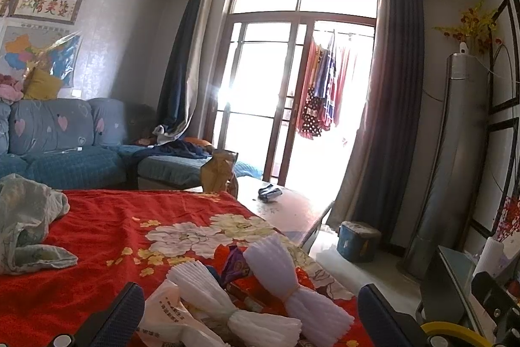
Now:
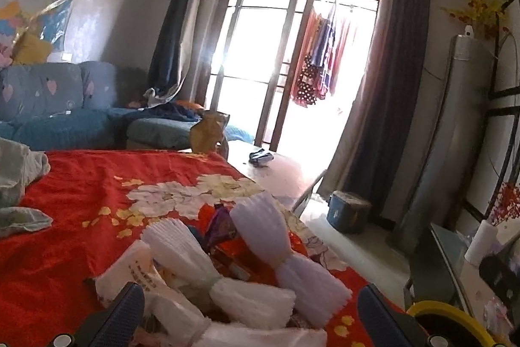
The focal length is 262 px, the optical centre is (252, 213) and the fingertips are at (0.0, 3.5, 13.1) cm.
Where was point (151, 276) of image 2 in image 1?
[179, 309]
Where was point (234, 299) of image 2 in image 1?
[250, 328]
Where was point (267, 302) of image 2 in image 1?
[277, 329]
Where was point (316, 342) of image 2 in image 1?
out of view
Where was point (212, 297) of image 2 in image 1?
[230, 327]
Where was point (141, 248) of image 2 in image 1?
[169, 288]
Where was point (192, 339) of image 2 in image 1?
out of view
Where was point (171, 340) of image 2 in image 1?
out of view
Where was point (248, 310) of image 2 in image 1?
[262, 336]
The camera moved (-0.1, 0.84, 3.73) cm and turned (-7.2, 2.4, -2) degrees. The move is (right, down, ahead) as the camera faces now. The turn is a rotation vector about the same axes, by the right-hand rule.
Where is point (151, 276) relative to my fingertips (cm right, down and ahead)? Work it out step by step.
Match in image 1: (179, 309)
Lens distortion: too large to triangulate
Estimated depth ~ 16.7 cm
Right of the camera ~ -6.9 cm
Down from the camera ~ 4.3 cm
Offset = (right, down, depth) - fingertips = (-6.9, 4.3, 16.7) - (0.0, 3.5, 13.1) = (-6.9, 0.8, 3.6) cm
Between the fingers? no
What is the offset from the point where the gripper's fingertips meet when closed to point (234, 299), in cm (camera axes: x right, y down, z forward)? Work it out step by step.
Match in image 1: (250, 328)
Lens distortion: small
Corrected for the turn = (250, 328) rotated by (7.2, -2.4, 2) degrees = (236, 290)
Parallax in y = 290 - 299 = -9 px, too small to triangulate
Estimated depth ~ 19.3 cm
Right of the camera ~ -1.4 cm
Down from the camera ~ 6.5 cm
Offset = (right, down, depth) - fingertips = (-1.4, 6.5, 19.3) - (0.0, 3.5, 13.1) = (-1.4, 3.0, 6.2) cm
Between the fingers? no
